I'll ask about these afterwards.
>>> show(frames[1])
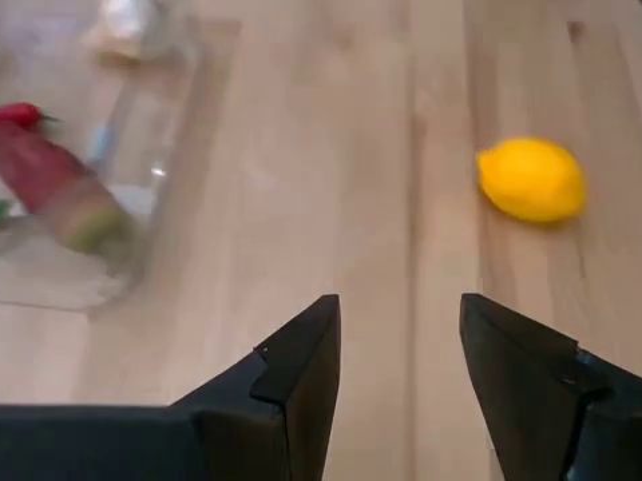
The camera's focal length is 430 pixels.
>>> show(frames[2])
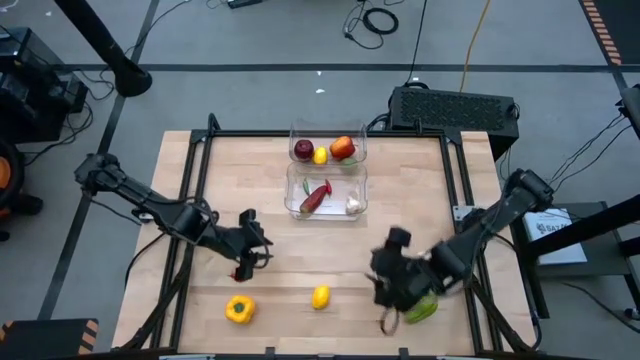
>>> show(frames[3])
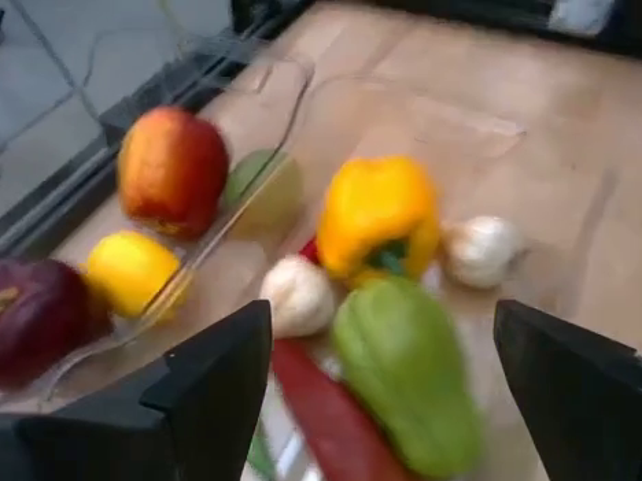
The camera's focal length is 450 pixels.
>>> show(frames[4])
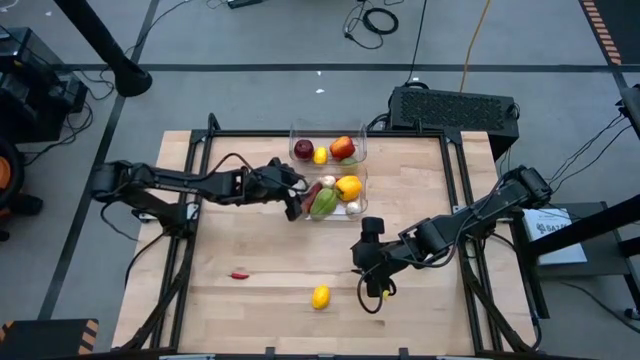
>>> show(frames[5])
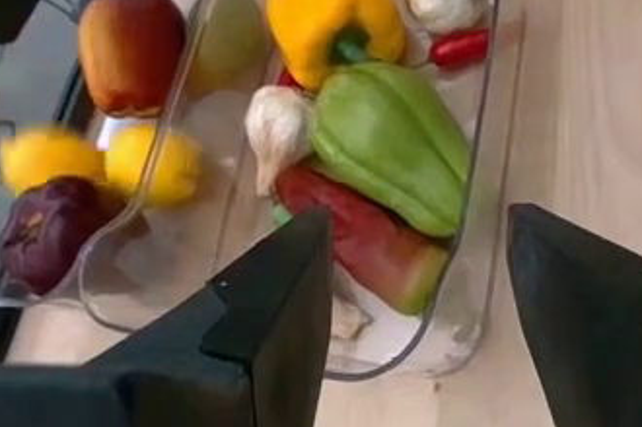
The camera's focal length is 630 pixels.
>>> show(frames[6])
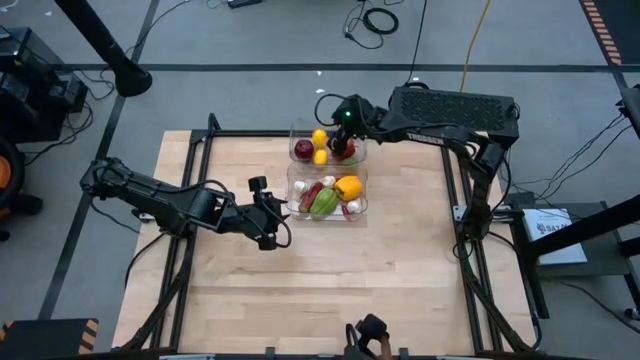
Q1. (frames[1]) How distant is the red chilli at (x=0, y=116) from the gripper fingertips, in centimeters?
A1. 32 centimetres

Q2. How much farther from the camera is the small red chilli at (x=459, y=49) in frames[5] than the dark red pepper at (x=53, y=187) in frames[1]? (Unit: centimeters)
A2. 12 centimetres

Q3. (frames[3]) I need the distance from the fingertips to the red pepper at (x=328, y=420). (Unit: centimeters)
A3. 13 centimetres

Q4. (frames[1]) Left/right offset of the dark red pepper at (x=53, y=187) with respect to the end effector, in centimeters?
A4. left 19 centimetres

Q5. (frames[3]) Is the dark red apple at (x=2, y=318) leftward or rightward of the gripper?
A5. left

